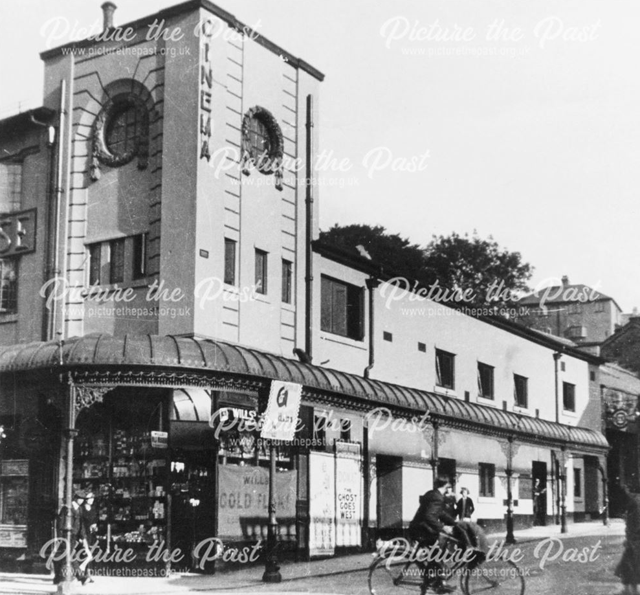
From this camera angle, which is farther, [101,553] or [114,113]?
[114,113]

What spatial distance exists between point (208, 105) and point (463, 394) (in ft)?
50.4

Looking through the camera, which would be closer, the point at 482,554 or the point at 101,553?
the point at 482,554

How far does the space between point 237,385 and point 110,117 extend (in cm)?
802

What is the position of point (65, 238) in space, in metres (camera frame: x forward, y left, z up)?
(22.93, 6.21, 1.44)

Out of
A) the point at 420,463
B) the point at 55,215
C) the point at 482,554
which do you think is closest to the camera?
the point at 482,554

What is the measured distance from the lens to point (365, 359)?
2723 cm

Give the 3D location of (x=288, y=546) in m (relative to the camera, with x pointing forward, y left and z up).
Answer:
(21.41, 0.72, -5.67)

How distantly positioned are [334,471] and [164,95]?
9.91 m

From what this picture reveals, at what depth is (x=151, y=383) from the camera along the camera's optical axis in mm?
18474

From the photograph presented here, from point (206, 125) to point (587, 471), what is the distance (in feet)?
90.9

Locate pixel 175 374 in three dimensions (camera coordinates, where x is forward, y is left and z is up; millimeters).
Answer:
(18567, 2868, -1524)

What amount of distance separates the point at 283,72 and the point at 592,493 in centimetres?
2604

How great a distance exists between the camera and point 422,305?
30.1m

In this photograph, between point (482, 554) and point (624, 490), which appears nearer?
point (482, 554)

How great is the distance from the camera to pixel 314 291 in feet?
81.9

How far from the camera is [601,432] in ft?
144

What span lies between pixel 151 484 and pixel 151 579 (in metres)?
2.08

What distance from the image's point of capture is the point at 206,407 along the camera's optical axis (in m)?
20.1

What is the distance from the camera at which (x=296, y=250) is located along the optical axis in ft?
80.7

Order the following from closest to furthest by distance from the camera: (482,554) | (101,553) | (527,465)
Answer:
1. (482,554)
2. (101,553)
3. (527,465)

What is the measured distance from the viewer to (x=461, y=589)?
13.8 meters

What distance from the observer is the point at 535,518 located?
120 ft
